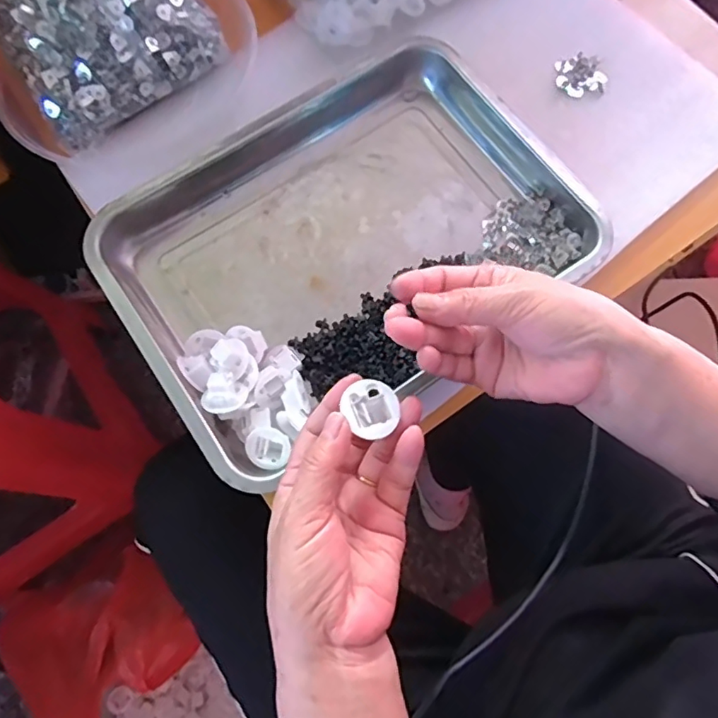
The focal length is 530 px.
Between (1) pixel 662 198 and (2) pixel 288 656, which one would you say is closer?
(2) pixel 288 656

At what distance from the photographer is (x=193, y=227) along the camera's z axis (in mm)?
476

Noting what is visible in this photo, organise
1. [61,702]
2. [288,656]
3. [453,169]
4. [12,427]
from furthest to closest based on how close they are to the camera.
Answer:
1. [61,702]
2. [12,427]
3. [453,169]
4. [288,656]

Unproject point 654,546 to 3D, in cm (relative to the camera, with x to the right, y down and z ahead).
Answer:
(24.5, 15.6, 43.9)

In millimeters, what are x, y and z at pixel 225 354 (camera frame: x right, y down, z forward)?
(-101, -3, 402)

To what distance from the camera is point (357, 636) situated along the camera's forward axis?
268mm

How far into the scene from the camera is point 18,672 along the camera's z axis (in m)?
0.801

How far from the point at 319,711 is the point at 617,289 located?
426 millimetres

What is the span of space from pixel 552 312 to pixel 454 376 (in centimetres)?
6.7

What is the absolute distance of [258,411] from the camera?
0.410 meters

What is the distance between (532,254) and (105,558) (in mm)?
766

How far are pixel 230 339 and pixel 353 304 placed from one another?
107 millimetres

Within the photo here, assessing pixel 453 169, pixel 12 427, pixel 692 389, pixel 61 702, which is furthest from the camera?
pixel 61 702

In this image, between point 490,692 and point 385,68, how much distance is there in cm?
52.6

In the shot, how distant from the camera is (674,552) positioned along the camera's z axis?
0.418 meters

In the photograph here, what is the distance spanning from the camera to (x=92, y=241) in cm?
42.4

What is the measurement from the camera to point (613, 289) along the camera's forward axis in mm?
499

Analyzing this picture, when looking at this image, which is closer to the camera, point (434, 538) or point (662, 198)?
point (662, 198)

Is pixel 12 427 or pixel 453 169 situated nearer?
pixel 453 169

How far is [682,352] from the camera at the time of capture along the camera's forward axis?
30.3 cm

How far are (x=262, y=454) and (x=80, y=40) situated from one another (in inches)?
15.32

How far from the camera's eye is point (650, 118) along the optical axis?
0.505 meters

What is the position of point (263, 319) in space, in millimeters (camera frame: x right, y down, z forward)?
(-82, -33, 451)
